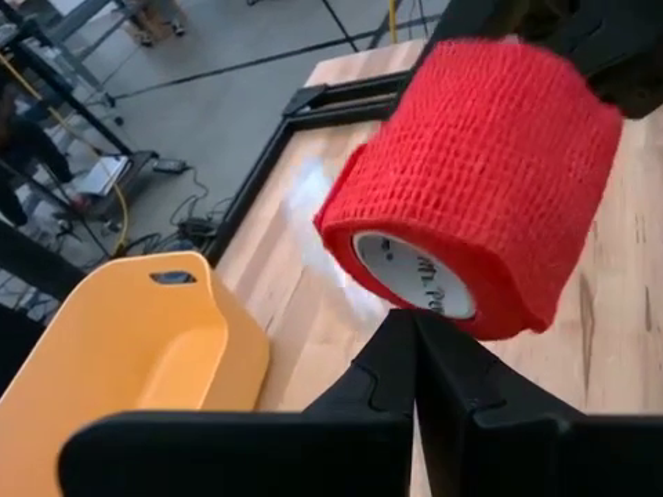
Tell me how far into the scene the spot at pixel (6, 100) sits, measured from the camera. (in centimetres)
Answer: About 245.7cm
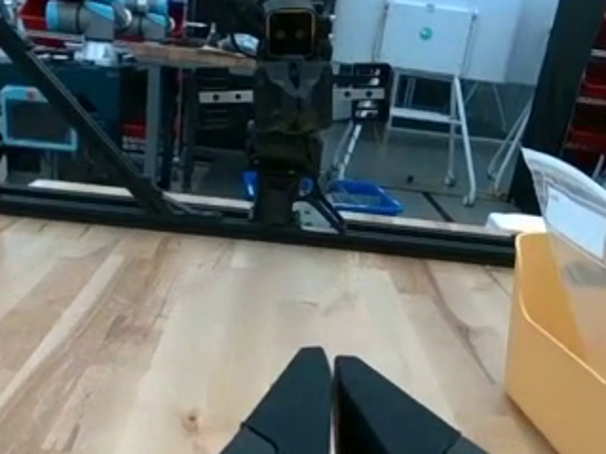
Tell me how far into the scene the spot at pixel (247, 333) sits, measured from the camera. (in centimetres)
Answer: About 51.5cm
